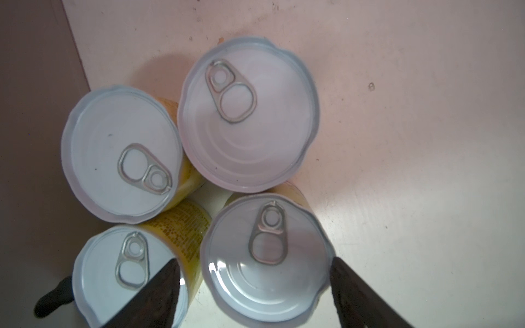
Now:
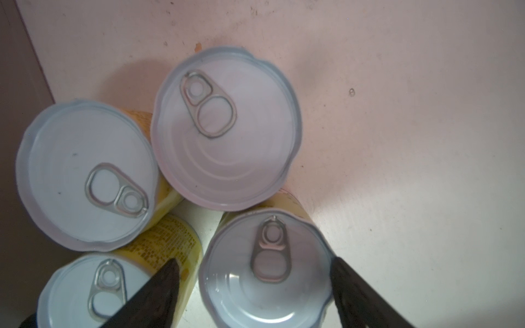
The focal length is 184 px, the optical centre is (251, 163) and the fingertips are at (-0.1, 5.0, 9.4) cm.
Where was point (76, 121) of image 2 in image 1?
[113, 105]
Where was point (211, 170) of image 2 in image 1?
[230, 154]
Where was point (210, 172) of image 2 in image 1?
[229, 155]
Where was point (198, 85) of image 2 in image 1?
[221, 73]
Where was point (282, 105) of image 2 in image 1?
[300, 94]
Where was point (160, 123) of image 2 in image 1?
[186, 108]
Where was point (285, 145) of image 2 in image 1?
[302, 133]
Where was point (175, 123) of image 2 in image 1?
[199, 108]
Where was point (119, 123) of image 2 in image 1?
[150, 107]
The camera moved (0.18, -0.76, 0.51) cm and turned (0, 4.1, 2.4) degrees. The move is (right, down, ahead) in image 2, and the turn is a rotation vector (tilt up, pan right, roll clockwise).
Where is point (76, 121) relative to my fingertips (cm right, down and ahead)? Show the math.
In image 1: (113, 105)
Lens distortion: small
Without the rotation = (113, 105) rotated by (0, -4.1, -2.4) degrees = (89, 108)
Shift in x = 89 - 76 = 13 px
Pixels from centre = 89 - 251 = -162 px
Depth = (focal length * move right - pixels from centre * move ahead) / shift = (184 * 0.18 - (-162) * 0.51) / 13 = (33.12 - (-82.62)) / 13 = 115.74 / 13 = 8.9 cm
Right of the camera = (x - centre x) * depth / focal length = (76 - 251) * 8.9 / 184 = -8.5 cm
Down from the camera = (y - centre y) * depth / focal length = (121 - 163) * 8.9 / 184 = -2.0 cm
From the fingertips = (right, down, depth) - fingertips = (-8.5, -2.0, 8.9) - (-0.1, 5.0, 9.4) = (-8.4, -7.0, -0.5) cm
If I closed now, would that point be between the fingertips? no
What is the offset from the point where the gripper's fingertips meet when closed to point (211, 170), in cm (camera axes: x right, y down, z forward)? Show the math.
In image 1: (230, 154)
Lens distortion: small
Without the rotation = (230, 154) rotated by (0, -4.1, -2.4) degrees = (216, 155)
Shift in y = 155 - 170 = -15 px
Pixels from centre = 155 - 163 = -8 px
Depth = (focal length * move down - pixels from centre * move ahead) / shift = (184 * (-0.76) - (-8) * 0.51) / (-15) = (-139.84 - (-4.08)) / (-15) = -135.76 / (-15) = 9.1 cm
Right of the camera = (x - centre x) * depth / focal length = (211 - 251) * 9.1 / 184 = -2.0 cm
Down from the camera = (y - centre y) * depth / focal length = (170 - 163) * 9.1 / 184 = 0.3 cm
From the fingertips = (right, down, depth) - fingertips = (-2.0, 0.3, 9.1) - (-0.1, 5.0, 9.4) = (-1.9, -4.7, -0.3) cm
If I closed now, would that point be between the fingertips? no
